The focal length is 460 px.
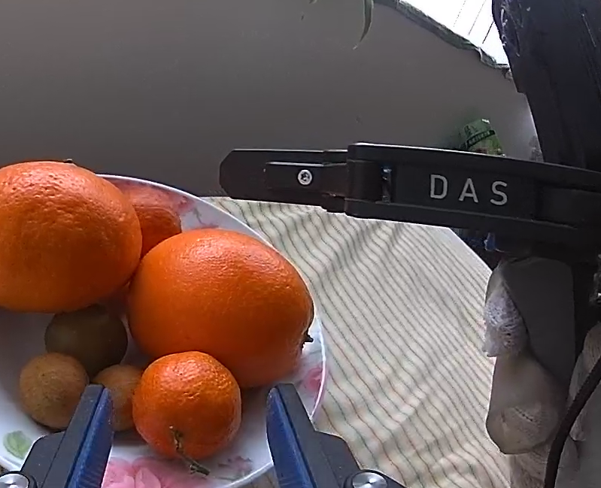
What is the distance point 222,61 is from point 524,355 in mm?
408

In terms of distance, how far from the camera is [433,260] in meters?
0.384

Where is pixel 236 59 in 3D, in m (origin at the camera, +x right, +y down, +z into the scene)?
(-0.058, -0.192, 0.449)

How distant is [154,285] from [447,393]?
0.653ft

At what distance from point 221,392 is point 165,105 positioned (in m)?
0.368

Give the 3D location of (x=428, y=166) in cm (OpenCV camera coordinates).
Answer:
(3.2, -1.9, 11.1)

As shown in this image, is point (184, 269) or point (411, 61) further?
point (411, 61)

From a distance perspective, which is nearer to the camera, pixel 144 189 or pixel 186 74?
pixel 144 189

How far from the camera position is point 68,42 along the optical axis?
0.329 meters

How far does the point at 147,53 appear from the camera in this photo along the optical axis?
1.265ft

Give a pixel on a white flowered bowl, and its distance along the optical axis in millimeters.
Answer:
(170, 486), 127 millimeters

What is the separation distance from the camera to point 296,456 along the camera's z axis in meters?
0.087

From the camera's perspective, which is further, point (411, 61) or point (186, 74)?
point (411, 61)

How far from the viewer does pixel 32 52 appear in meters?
0.314

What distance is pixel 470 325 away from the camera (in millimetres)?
342

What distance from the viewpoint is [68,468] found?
0.071m

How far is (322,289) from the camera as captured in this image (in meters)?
0.292

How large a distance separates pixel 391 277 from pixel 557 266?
224 millimetres
